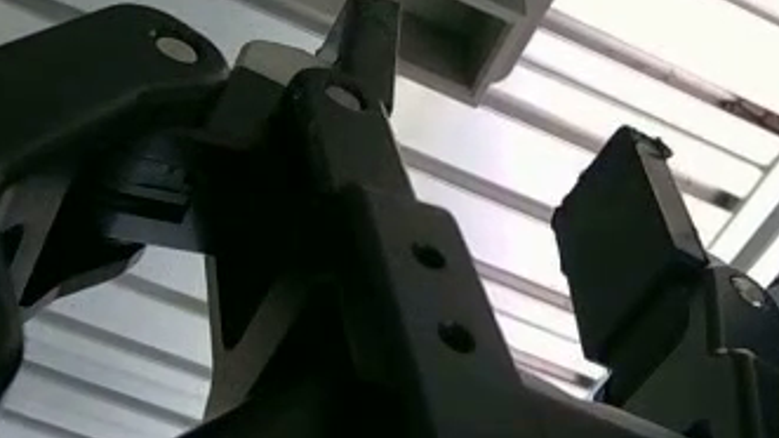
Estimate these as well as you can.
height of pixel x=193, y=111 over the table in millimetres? 229
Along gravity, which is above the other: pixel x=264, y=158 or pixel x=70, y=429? pixel x=264, y=158
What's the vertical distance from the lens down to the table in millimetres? 319
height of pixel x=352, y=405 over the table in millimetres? 266
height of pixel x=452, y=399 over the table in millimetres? 270
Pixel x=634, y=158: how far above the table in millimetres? 196
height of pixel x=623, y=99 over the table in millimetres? 0
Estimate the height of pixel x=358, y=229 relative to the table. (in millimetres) 250
